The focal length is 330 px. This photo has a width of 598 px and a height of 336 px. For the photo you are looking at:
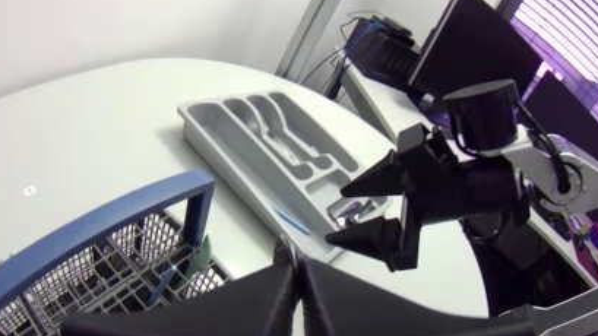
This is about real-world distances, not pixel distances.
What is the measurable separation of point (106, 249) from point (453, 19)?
3.986 feet

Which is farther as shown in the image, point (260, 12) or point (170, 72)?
point (260, 12)

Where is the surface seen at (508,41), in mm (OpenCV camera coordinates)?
(866, -535, 1109)

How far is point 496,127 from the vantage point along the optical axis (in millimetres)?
263

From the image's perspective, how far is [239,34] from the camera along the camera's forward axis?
102.3 centimetres

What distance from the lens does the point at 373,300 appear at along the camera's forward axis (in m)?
0.061

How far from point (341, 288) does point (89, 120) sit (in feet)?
1.916

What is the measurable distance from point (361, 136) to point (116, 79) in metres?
0.632

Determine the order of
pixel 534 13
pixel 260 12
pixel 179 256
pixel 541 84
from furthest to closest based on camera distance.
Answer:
pixel 534 13, pixel 541 84, pixel 260 12, pixel 179 256

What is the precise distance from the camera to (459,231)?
752 millimetres

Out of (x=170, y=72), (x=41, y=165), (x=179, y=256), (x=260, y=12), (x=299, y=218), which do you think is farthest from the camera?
(x=260, y=12)

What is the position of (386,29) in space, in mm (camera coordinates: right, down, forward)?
(362, -575, 1258)

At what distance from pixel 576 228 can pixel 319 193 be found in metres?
1.730

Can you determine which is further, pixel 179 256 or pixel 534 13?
pixel 534 13

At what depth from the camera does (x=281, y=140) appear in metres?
0.688

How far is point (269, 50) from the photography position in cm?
125.8

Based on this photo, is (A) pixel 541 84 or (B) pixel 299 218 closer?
(B) pixel 299 218

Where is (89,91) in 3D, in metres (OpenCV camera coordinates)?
(-0.414, -0.157, 0.553)

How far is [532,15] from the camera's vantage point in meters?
1.584

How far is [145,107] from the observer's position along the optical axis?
0.591 meters

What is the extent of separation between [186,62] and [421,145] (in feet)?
2.309

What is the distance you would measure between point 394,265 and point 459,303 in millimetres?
403

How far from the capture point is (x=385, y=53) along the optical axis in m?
1.267
